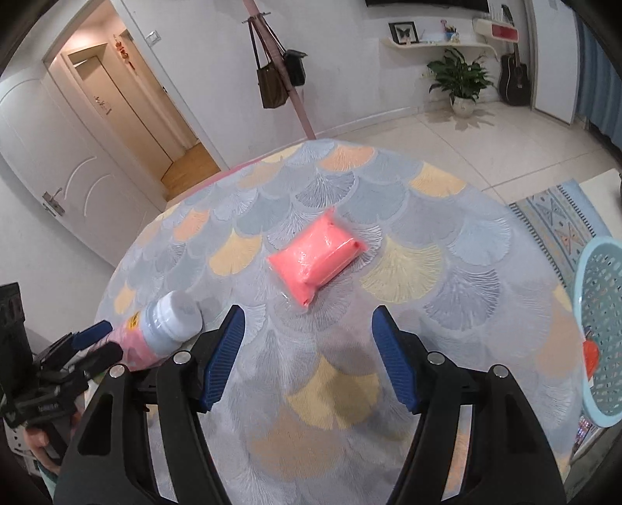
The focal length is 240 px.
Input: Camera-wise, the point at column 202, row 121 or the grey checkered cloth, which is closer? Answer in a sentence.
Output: I don't see any grey checkered cloth in this image.
Input: Point to the fan-patterned cloth, then give the depth in centimeters.
Output: column 408, row 272, 14.8 centimetres
Input: Locate the pink plastic packet and estimate the distance from the camera (centimeters).
Output: column 317, row 258, 15.6 centimetres
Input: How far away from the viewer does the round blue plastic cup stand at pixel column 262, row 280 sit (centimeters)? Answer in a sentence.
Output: I can't spot any round blue plastic cup stand.
